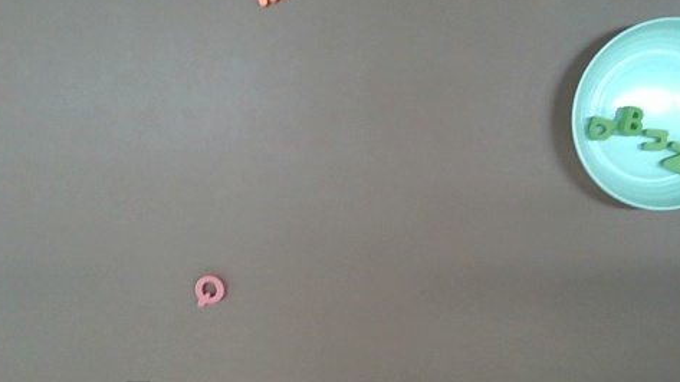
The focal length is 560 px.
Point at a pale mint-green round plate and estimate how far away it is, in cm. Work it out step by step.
Location: (672, 91)
Opposite edges: (668, 17), (668, 208)
Size in pixels = 208 − 17 = 191 px
Real size ≈ 19.8 cm
Depth = focal length × real size ÷ size in pixels = 560 × 19.8 ÷ 191 = 58.1 cm
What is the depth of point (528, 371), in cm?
64.0
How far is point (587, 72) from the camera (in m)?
0.572
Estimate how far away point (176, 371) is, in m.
0.652
